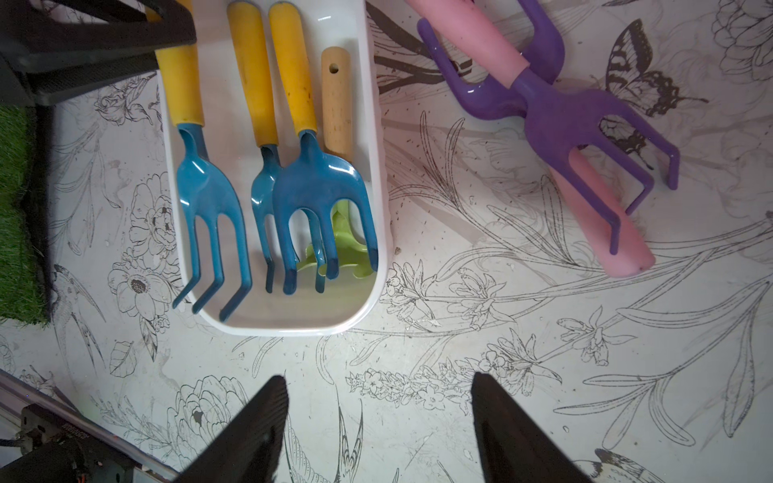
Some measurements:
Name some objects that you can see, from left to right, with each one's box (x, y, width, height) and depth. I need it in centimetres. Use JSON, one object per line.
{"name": "blue hand rake", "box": [156, 45, 96, 277], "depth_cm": 19.8}
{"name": "blue hand rake", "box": [227, 1, 98, 292], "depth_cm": 21.1}
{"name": "blue hand rake", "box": [269, 2, 109, 293], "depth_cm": 20.7}

